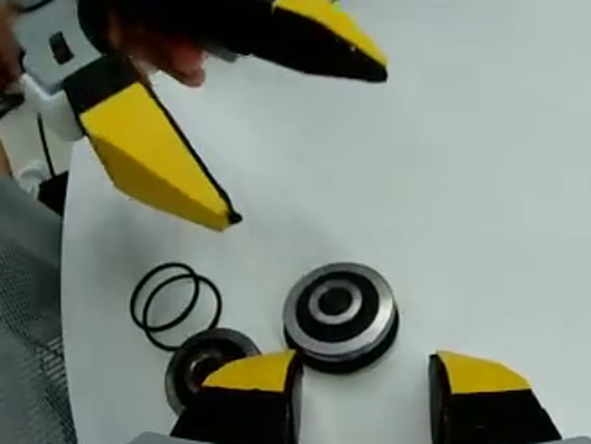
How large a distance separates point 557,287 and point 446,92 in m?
0.185

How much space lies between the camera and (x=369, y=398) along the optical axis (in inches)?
4.92

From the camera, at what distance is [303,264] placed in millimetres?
179

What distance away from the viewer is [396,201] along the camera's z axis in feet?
0.631

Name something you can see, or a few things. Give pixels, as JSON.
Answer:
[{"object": "rings", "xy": [174, 301]}]

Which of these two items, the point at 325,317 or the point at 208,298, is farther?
the point at 208,298

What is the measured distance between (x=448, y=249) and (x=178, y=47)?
5.92 inches

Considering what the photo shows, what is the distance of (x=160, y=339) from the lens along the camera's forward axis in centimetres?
16.9

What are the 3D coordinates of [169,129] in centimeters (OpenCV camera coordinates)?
(-3.3, -2.2, 9.1)

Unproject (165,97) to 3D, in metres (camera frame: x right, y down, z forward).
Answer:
(-0.157, -0.138, 0.410)

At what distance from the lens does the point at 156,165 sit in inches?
3.40

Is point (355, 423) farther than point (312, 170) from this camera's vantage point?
No

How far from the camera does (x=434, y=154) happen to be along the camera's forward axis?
21.1 centimetres

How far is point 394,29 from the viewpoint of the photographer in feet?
1.302

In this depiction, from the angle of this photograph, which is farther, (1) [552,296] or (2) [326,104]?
(2) [326,104]

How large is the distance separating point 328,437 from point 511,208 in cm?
13.4

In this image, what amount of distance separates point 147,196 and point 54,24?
79mm

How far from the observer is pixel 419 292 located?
150mm
